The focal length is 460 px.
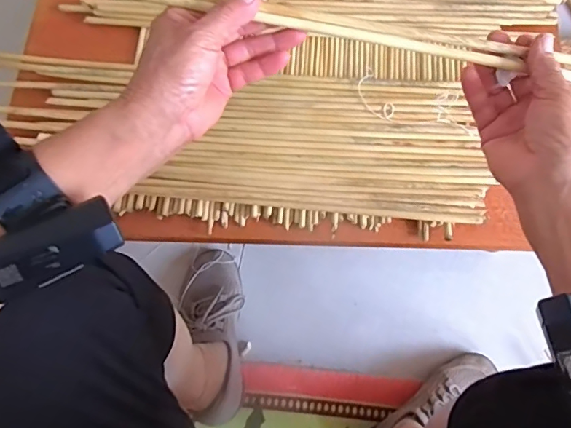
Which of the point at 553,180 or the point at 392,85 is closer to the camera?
the point at 553,180

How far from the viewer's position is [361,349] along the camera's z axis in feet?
2.363

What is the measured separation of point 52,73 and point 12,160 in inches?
13.49

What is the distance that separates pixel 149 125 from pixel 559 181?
0.897 ft

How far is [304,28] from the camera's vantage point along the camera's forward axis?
1.105 feet

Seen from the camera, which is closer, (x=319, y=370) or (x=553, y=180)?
(x=553, y=180)

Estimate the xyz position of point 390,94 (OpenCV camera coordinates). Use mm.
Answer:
(124, -141, 516)

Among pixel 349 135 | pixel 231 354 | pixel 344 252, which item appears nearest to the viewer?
pixel 349 135

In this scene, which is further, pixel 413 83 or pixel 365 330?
pixel 365 330

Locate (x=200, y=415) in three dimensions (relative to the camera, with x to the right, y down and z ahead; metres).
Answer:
(-0.102, 0.248, 0.624)

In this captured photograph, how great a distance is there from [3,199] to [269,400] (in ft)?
1.698

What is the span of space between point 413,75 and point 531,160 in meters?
0.262

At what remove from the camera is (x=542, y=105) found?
0.304 m

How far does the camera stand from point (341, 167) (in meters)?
0.507

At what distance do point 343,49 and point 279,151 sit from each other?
6.07 inches

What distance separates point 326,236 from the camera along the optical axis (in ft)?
1.666

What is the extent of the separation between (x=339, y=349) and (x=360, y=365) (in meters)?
0.038

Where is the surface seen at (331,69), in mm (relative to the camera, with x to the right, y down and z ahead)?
(58, -180, 545)

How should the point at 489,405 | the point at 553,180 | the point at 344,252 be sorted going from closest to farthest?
1. the point at 553,180
2. the point at 489,405
3. the point at 344,252

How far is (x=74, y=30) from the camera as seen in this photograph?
610mm

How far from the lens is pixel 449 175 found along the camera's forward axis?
1.601ft

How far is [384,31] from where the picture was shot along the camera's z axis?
1.105 feet

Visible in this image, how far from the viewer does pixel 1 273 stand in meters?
0.261
